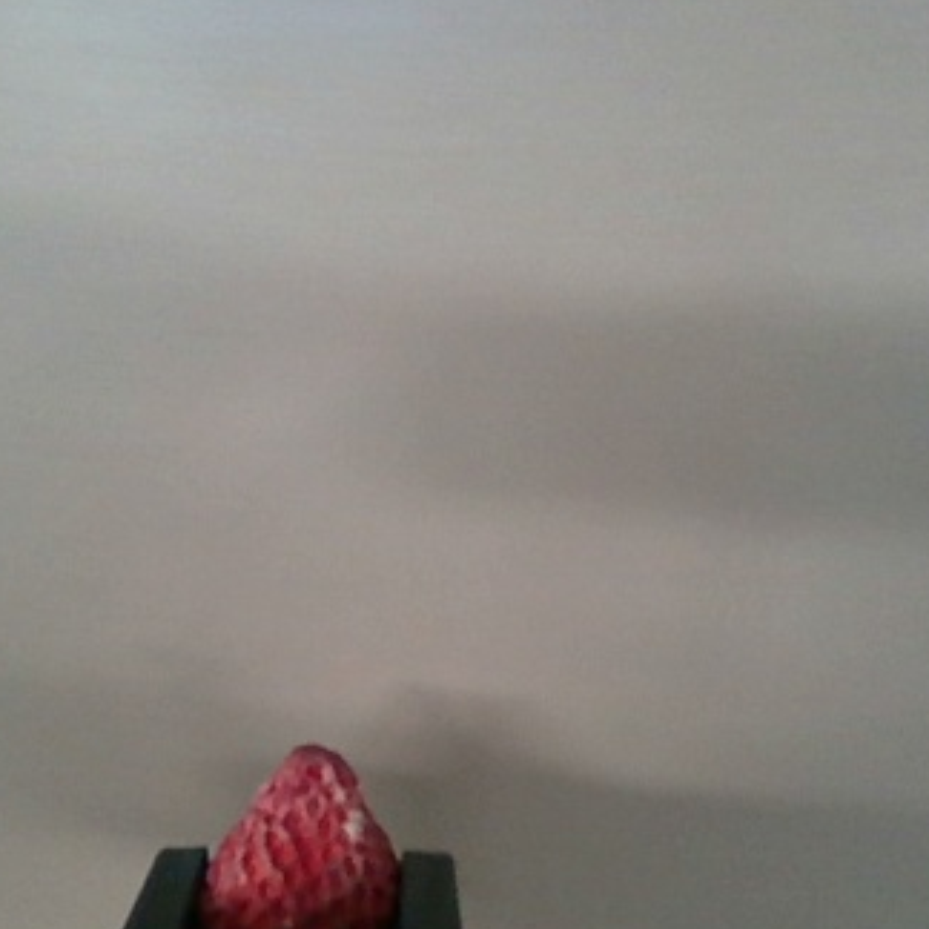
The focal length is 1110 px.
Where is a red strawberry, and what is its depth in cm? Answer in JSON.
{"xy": [302, 890], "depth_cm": 13.7}
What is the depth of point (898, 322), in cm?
16.1
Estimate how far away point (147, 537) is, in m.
0.192
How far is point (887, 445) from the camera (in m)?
0.166
